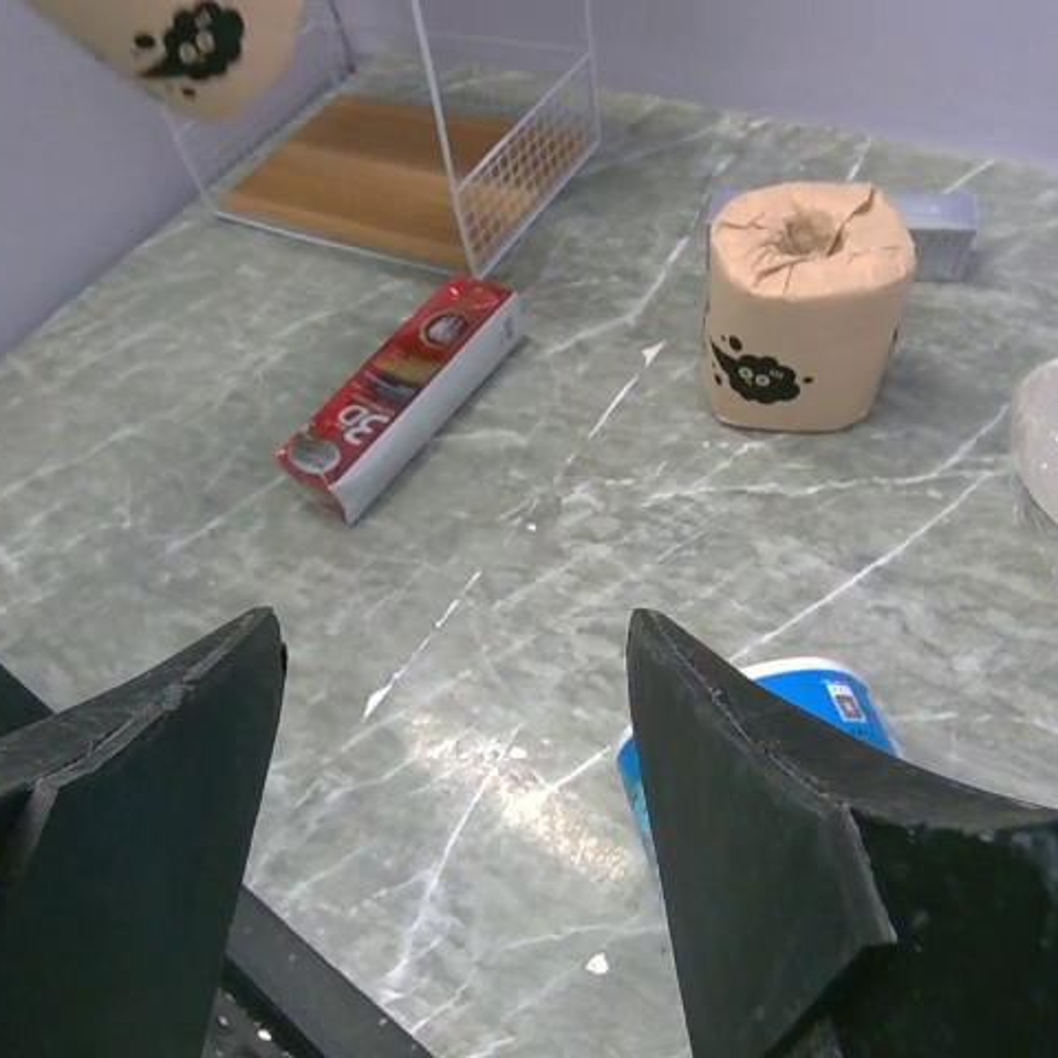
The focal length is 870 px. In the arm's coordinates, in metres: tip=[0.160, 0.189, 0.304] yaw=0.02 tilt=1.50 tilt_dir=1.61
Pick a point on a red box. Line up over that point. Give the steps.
Red box: pixel (380, 419)
Going straight down, the gripper lands at: (615, 949)
Gap right in the image ≈ -0.121 m
Gap up in the image ≈ 0.306 m
Image right, in the arm's axes = (cos(yaw), sin(yaw)) = (cos(0.02), sin(0.02)) = (1.000, 0.020)
Image up, in the arm's axes = (-sin(yaw), cos(yaw)) = (-0.020, 1.000)
Move = gap right × image right + gap up × image up = -0.121 × (1.000, 0.020) + 0.306 × (-0.020, 1.000) = (-0.127, 0.304) m
Goal = tip + move = (0.160, 0.189) + (-0.127, 0.304) = (0.033, 0.493) m
Length of the move = √((-0.127)² + 0.304²) = 0.329 m
Lined up already (within 0.02 m)? 0.329 ≥ 0.02, so no
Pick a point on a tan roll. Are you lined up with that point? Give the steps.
Tan roll: pixel (810, 258)
Going straight down, the gripper lands at: (615, 949)
Gap right in the image ≈ 0.145 m
Gap up in the image ≈ 0.334 m
Image right, in the arm's axes = (cos(yaw), sin(yaw)) = (cos(0.02), sin(0.02)) = (1.000, 0.020)
Image up, in the arm's axes = (-sin(yaw), cos(yaw)) = (-0.020, 1.000)
Move = gap right × image right + gap up × image up = 0.145 × (1.000, 0.020) + 0.334 × (-0.020, 1.000) = (0.138, 0.337) m
Goal = tip + move = (0.160, 0.189) + (0.138, 0.337) = (0.298, 0.526) m
Length of the move = √(0.138² + 0.337²) = 0.364 m
Lined up (within 0.02 m)? 0.364 ≥ 0.02, so no
